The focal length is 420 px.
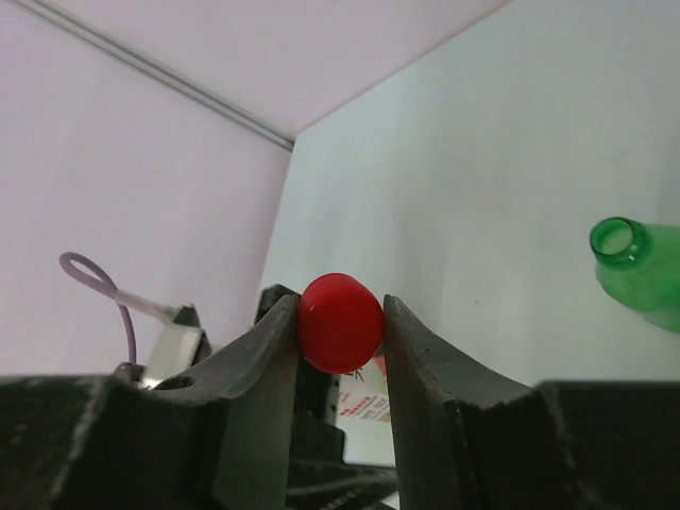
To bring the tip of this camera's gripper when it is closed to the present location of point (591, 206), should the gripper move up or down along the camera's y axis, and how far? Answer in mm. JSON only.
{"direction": "up", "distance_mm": 69}

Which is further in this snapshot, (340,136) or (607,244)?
(340,136)

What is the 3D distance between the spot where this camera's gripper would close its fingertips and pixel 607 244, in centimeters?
18.9

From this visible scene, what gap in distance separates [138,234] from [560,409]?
927 millimetres

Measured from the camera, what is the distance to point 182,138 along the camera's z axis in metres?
0.92

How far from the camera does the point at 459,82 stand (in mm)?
631

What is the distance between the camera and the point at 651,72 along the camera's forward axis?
41.0cm

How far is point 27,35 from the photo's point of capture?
0.77m

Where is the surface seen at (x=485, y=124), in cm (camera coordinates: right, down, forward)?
(19.1, -18.1, 56.3)

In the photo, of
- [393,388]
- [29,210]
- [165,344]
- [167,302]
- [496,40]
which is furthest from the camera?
[167,302]

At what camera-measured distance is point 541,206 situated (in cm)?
46.2

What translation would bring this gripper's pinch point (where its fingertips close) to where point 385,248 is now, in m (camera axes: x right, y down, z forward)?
(0.064, -0.032, 0.499)

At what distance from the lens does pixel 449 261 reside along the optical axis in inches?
21.26

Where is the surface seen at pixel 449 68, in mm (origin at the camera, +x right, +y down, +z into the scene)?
(168, -302, 660)

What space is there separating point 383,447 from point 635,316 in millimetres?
331

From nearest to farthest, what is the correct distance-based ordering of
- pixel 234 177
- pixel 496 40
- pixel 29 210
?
pixel 496 40 → pixel 29 210 → pixel 234 177

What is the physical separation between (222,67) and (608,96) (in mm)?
716

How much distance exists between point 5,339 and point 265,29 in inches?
27.60

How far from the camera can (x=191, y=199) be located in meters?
0.92

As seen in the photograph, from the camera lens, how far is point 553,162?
0.47 m

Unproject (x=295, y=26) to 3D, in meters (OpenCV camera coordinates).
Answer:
(-0.085, -0.404, 0.719)

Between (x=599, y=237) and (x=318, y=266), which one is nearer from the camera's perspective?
(x=599, y=237)

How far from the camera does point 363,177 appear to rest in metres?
0.75

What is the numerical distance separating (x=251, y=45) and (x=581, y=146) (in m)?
0.62

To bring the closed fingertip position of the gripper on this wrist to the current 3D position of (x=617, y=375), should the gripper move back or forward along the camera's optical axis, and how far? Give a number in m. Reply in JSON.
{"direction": "forward", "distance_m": 0.207}

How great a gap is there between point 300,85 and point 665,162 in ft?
2.24

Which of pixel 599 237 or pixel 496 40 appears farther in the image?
pixel 496 40
